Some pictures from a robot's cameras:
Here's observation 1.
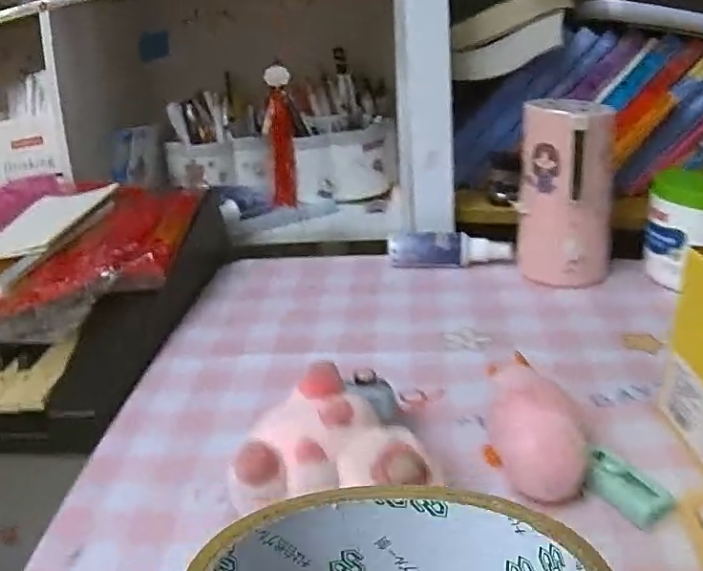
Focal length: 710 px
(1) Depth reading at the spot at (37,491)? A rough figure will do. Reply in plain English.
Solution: From the lens, the spot at (37,491) is about 102 centimeters away.
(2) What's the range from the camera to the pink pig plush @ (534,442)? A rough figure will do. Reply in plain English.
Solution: The image puts the pink pig plush @ (534,442) at a depth of 36 centimeters.
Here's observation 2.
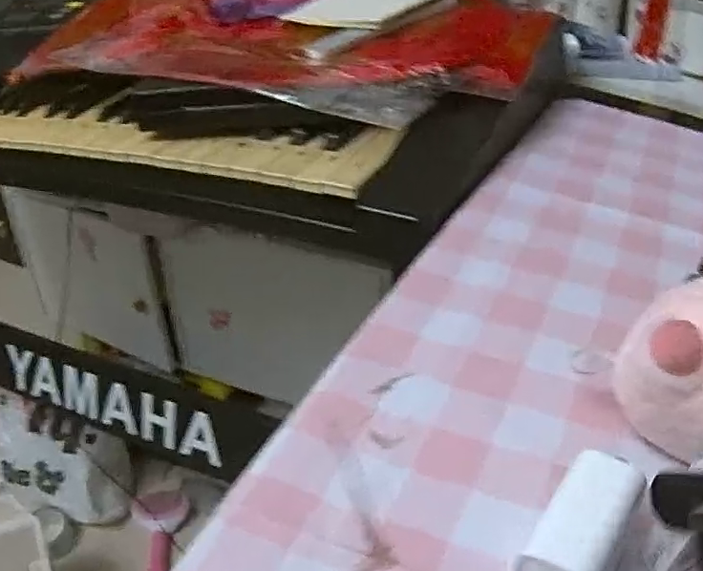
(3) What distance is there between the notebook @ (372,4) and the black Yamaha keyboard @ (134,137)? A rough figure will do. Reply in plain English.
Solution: Measured point to point, the notebook @ (372,4) and the black Yamaha keyboard @ (134,137) are 23 centimeters apart.
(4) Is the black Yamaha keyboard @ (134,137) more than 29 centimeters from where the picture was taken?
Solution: yes
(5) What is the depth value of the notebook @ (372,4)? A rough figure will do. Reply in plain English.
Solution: The range from the camera to the notebook @ (372,4) is 59 centimeters.
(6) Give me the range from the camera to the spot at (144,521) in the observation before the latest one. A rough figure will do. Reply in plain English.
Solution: The spot at (144,521) in the observation before the latest one appears at a camera distance of 38 centimeters.
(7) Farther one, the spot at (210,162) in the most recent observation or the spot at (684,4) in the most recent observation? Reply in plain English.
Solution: From the camera's viewpoint, the farther of the spot at (210,162) in the most recent observation and the spot at (684,4) in the most recent observation is the spot at (684,4) in the most recent observation.
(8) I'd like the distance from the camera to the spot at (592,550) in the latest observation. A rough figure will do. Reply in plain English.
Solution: From where the picture was taken, the spot at (592,550) in the latest observation is about 19 centimeters away.
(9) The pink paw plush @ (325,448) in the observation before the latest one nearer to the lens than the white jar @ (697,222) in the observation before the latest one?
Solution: yes
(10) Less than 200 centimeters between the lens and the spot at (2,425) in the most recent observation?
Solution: yes
